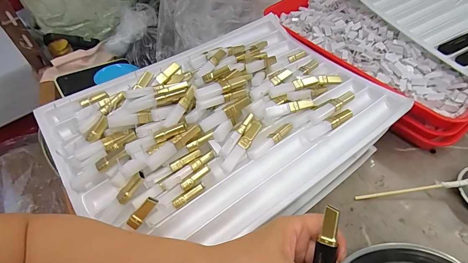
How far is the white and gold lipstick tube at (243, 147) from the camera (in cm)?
35.8
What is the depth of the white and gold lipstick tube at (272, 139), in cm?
36.8
